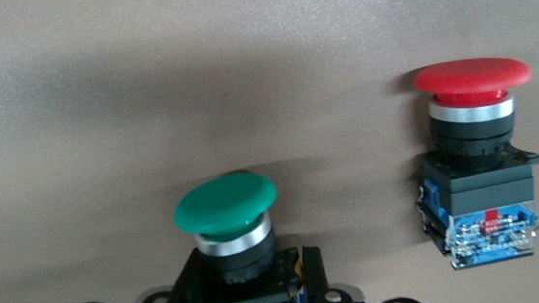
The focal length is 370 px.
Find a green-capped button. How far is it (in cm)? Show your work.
Location: (221, 207)
Endpoints: (175, 222), (276, 189)
Size in the image = √((276 − 175)² + (222 − 189)²) = 106 px
True size ≈ 3.8 cm
Depth = focal length × true size / size in the image = 370 × 3.8 / 106 = 13.3 cm
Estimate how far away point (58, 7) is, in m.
0.134
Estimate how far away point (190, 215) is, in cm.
12.9
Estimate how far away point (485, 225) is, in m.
0.135
